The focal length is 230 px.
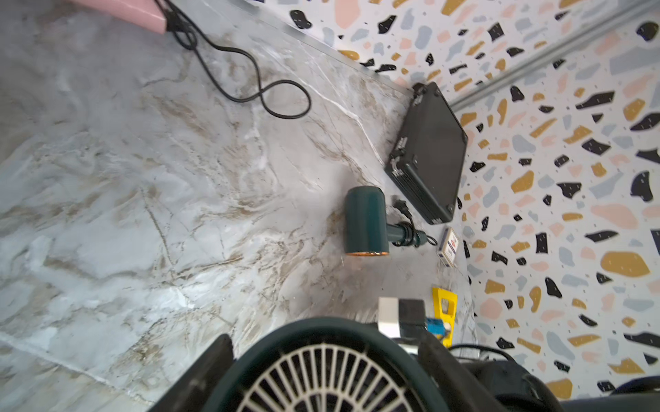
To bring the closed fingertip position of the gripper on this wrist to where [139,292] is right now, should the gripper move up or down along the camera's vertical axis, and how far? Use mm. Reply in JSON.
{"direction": "down", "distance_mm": 28}

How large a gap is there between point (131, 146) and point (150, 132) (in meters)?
0.026

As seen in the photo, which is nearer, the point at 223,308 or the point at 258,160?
the point at 223,308

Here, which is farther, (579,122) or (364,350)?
(579,122)

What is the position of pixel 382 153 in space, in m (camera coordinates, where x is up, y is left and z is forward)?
(0.132, -0.131, 0.538)

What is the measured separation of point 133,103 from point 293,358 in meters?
0.338

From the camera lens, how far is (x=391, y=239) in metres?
0.457

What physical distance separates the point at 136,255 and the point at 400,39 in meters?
0.613

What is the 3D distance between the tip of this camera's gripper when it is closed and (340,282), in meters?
0.327

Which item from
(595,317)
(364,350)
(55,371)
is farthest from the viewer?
(595,317)

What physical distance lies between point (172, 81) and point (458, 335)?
2.612 ft

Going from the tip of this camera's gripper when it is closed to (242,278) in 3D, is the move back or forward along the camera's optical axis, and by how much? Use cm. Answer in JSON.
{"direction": "forward", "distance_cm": 22.0}

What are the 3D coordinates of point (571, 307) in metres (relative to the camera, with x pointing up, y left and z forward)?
(-0.215, -0.613, 0.576)

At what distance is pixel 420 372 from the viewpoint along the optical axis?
66mm

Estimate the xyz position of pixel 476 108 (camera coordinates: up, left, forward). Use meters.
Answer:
(0.312, -0.472, 0.727)

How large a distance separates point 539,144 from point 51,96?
3.044 ft

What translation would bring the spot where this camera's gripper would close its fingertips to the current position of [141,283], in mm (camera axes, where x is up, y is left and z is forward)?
(-20, 203, 158)

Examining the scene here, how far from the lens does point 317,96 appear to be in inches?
17.52

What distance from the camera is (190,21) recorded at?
0.321 metres

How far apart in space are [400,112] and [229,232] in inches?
20.42

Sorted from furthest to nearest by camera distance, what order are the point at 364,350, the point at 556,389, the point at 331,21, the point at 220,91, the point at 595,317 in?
1. the point at 556,389
2. the point at 595,317
3. the point at 331,21
4. the point at 220,91
5. the point at 364,350

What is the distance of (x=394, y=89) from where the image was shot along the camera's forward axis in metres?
0.614

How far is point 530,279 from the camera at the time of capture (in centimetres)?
63.6

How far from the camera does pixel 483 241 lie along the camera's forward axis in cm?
71.9

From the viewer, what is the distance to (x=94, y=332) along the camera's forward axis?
22.7cm

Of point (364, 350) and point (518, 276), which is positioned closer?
point (364, 350)

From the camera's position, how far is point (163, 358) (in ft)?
0.839
